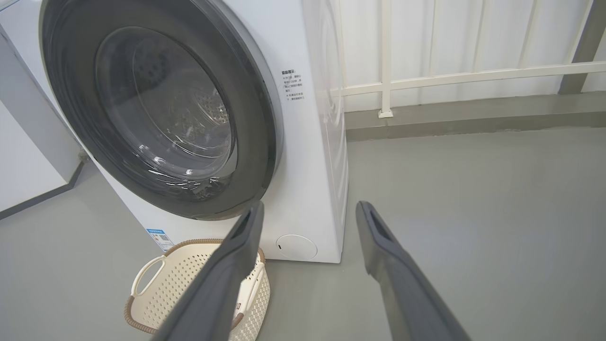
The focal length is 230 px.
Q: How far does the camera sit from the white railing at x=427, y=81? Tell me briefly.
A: Looks like 102.5 cm.
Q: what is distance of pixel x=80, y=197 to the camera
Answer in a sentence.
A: The depth is 121.5 cm.
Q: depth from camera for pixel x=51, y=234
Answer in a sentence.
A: The depth is 97.6 cm.
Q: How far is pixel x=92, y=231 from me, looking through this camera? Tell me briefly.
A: About 93.3 cm.
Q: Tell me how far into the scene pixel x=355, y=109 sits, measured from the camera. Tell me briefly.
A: Depth: 120.6 cm.
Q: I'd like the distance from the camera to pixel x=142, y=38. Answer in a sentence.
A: Pixel x=142, y=38 sits about 37.8 cm away.
